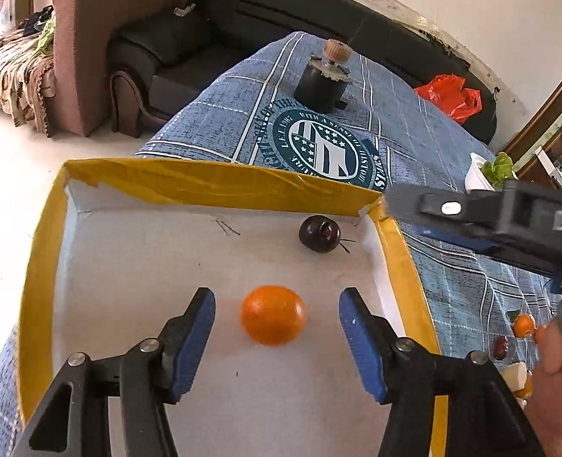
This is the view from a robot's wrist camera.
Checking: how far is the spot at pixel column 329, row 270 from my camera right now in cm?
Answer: 18.9 cm
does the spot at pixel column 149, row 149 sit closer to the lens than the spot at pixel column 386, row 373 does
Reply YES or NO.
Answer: NO
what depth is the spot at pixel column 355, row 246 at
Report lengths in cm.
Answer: 21.1 cm
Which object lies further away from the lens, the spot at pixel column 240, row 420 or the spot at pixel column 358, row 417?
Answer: the spot at pixel column 358, row 417
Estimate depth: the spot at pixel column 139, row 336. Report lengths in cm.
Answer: 11.9 cm
